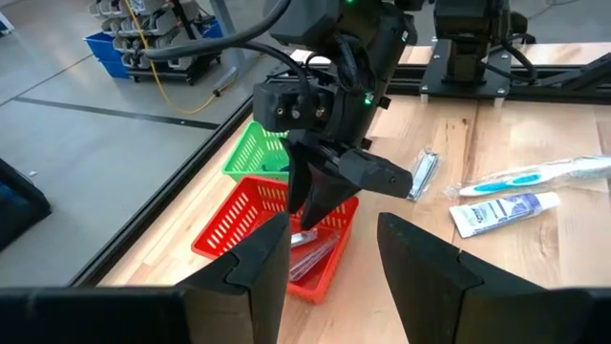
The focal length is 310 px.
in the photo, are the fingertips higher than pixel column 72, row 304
Yes.

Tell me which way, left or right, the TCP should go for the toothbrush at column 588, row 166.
Right.

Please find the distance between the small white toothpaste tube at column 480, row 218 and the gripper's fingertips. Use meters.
0.279 meters.

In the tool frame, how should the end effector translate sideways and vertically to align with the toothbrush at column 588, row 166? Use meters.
Right 0.296 meters, then down 0.051 meters.

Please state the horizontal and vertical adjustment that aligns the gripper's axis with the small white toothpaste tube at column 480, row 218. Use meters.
Right 0.173 meters, then down 0.099 meters.

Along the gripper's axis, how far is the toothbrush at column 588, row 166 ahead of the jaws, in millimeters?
222 millimeters.

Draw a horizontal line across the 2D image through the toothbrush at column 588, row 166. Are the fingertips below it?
Yes.

